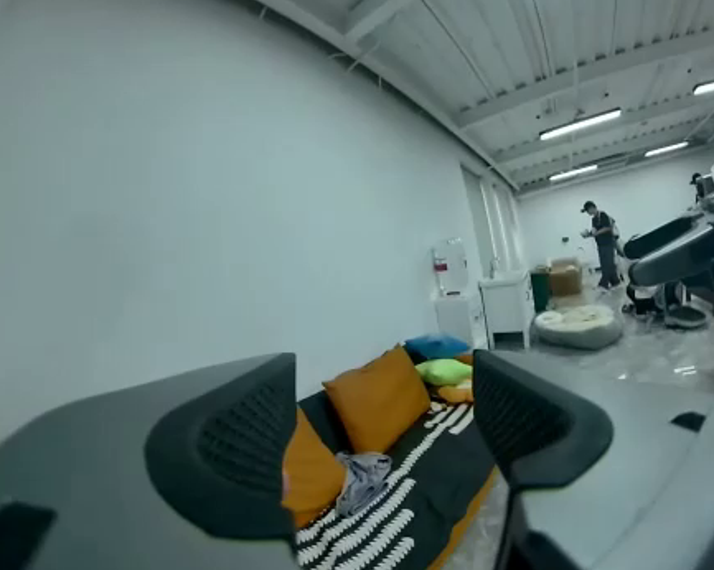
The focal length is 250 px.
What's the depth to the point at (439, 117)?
around 7.9ft

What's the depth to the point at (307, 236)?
around 4.1ft

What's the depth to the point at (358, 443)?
around 3.5ft

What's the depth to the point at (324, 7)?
around 3.5ft

